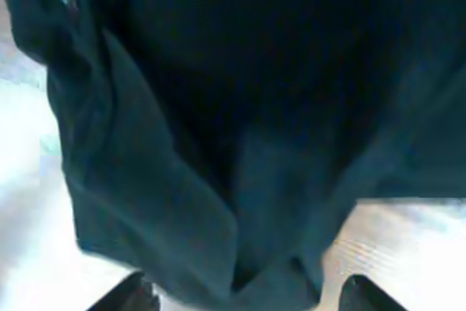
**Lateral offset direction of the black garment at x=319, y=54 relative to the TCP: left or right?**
Pretty sure it's right.

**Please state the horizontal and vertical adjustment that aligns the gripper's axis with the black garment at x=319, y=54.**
It's 0.028 m right and 0.032 m up.

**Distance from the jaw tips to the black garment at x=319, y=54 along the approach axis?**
Something like 0.092 m.

